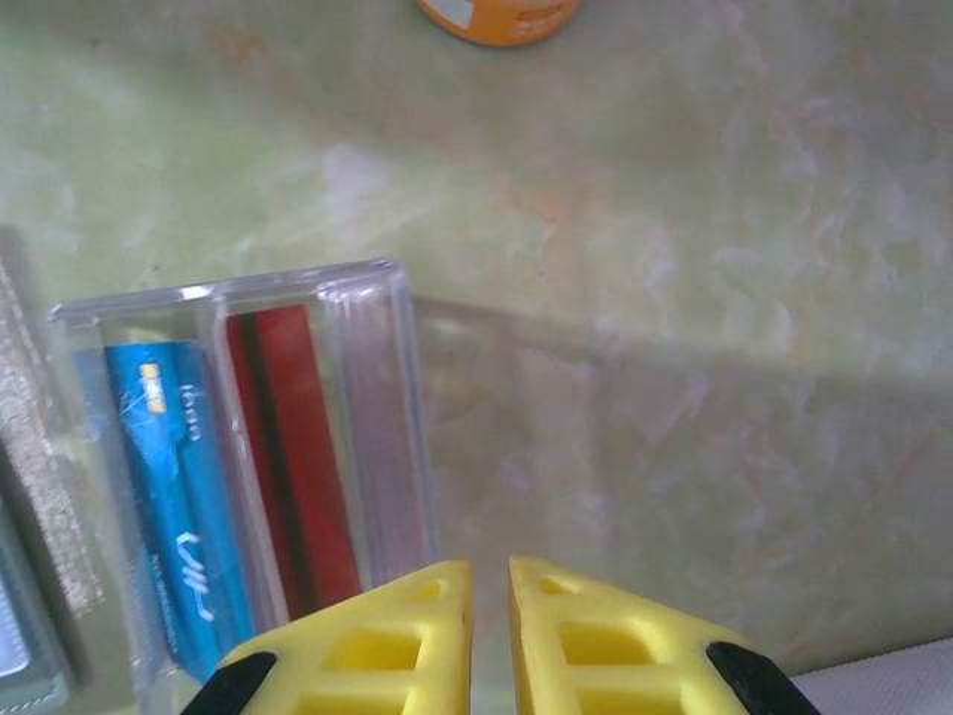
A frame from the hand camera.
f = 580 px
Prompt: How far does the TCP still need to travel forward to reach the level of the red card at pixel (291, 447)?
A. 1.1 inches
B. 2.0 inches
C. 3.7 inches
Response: A.

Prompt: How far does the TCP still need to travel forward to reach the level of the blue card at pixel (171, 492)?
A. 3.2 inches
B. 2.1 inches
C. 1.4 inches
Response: C.

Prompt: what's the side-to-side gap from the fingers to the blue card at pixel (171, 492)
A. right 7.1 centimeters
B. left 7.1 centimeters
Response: B.

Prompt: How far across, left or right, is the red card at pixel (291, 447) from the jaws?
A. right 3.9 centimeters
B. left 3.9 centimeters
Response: B.

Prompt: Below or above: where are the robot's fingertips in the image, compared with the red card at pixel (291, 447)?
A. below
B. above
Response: A.

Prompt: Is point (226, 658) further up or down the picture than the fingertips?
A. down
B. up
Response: A.

